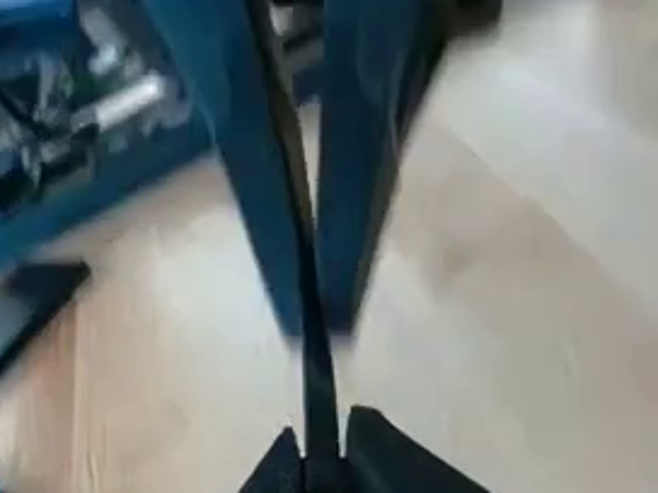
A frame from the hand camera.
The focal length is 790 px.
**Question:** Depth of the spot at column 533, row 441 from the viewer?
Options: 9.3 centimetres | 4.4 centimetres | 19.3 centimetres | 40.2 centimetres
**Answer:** 19.3 centimetres

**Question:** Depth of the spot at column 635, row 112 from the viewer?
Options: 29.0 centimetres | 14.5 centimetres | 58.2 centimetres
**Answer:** 29.0 centimetres

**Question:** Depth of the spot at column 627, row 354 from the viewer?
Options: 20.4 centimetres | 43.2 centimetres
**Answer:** 20.4 centimetres

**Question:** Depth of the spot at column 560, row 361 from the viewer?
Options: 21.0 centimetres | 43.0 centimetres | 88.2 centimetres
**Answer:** 21.0 centimetres

